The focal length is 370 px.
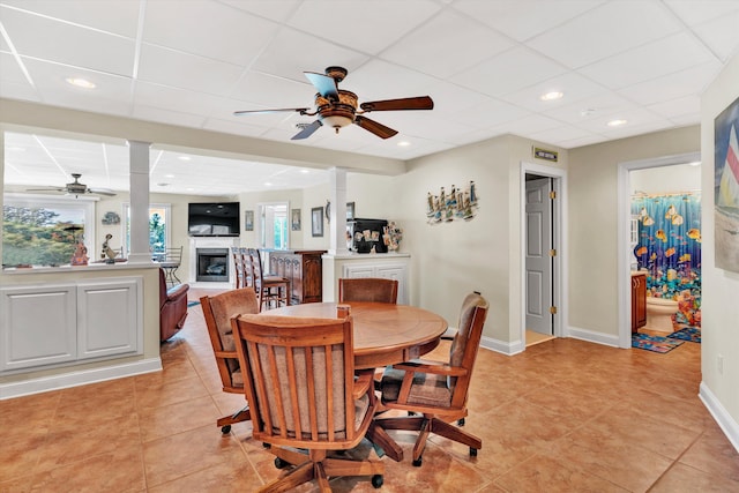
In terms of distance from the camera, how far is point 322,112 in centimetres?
226

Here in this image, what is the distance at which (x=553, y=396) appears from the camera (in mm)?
2967

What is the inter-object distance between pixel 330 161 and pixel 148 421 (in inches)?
131

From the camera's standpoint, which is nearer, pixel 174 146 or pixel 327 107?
pixel 327 107

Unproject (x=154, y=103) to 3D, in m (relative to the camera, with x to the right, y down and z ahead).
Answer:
(-1.79, -1.19, 3.07)

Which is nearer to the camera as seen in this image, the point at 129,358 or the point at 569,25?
the point at 569,25

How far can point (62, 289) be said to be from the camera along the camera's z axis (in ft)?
10.3

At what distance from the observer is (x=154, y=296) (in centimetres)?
356

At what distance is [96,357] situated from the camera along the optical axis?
3.29m

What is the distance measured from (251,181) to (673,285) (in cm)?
719

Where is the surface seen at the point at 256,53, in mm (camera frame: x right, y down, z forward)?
(-688, -1178, 2260)

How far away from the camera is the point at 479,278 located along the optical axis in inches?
171

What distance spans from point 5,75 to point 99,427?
249 cm

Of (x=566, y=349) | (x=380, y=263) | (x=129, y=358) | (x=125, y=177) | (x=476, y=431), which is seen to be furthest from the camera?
(x=125, y=177)

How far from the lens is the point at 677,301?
4984 mm

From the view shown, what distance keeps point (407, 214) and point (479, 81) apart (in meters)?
2.88

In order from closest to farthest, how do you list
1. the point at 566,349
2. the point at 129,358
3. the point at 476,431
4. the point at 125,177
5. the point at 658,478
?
the point at 658,478
the point at 476,431
the point at 129,358
the point at 566,349
the point at 125,177

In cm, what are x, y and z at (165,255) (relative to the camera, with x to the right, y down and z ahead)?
(-506, 23, 919)

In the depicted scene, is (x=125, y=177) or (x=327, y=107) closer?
(x=327, y=107)

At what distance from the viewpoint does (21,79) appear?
102 inches

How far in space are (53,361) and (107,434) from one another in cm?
125

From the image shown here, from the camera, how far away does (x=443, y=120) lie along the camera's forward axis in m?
3.55

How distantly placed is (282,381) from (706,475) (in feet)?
7.57
